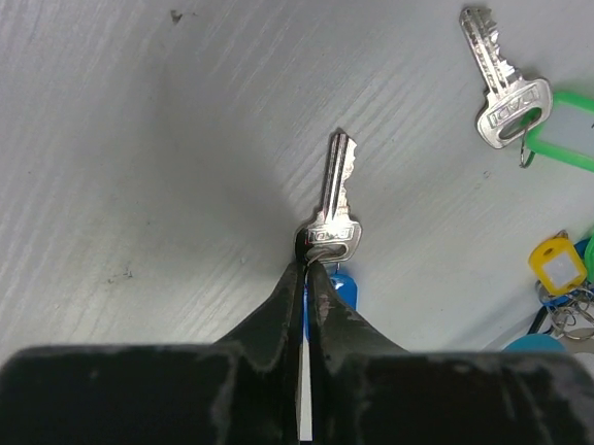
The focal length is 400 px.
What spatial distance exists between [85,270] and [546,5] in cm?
15.6

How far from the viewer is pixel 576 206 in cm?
18.0

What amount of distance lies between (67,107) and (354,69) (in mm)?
71

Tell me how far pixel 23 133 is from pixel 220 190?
0.160 ft

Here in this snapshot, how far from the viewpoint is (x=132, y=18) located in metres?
0.085

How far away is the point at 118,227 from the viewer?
0.116m

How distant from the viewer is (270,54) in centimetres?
9.8

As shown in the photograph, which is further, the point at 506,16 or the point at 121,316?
the point at 121,316

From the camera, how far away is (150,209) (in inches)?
4.56

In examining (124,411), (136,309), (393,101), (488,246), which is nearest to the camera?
(124,411)

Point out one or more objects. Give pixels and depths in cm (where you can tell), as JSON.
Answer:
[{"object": "blue tag", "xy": [348, 293]}, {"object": "silver key", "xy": [332, 195], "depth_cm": 13.1}]

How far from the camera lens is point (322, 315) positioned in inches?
3.68

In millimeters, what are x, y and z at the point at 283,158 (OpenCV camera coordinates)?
(-4, -19, 118)

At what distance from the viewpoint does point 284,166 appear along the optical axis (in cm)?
12.0

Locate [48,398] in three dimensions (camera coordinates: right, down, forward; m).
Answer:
(-0.019, 0.014, 0.032)

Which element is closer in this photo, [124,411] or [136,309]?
[124,411]

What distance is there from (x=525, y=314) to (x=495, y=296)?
0.145ft

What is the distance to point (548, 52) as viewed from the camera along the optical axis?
0.399ft
